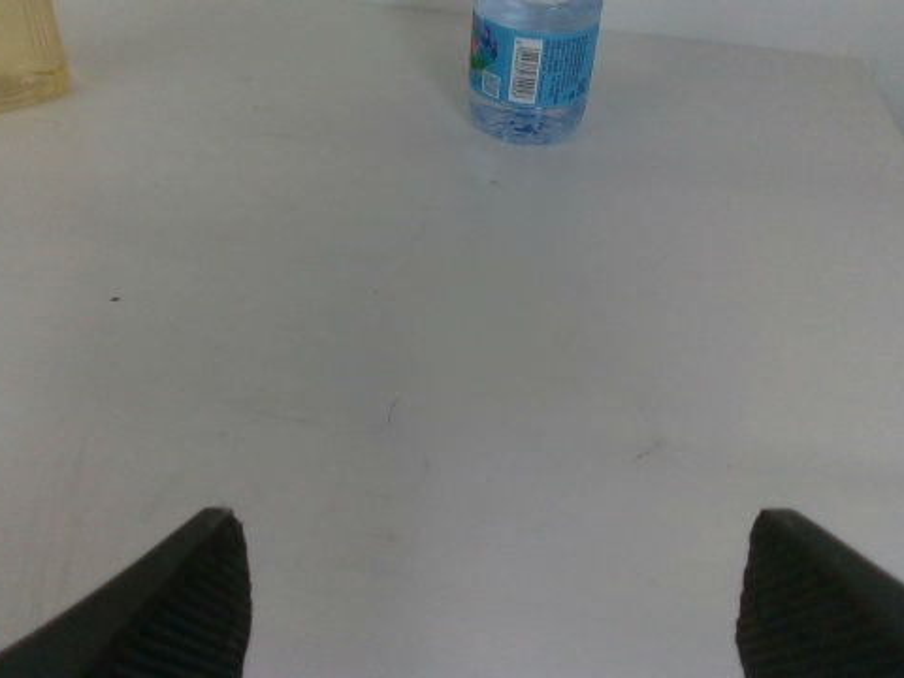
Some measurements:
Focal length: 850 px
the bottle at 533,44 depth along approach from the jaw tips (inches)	14
